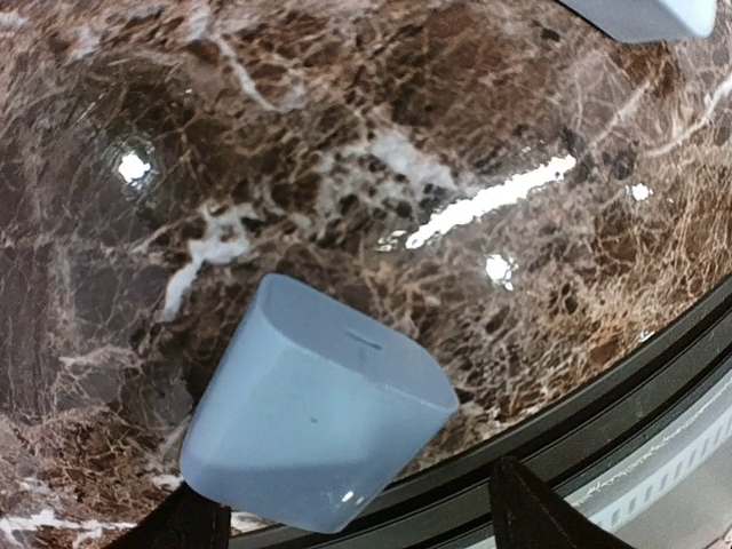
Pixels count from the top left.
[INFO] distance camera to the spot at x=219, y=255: 77 mm
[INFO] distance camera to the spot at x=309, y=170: 74 mm
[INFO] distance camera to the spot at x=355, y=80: 69 mm
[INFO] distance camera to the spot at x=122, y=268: 75 mm
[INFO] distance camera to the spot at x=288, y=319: 62 mm
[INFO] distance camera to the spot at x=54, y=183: 66 mm
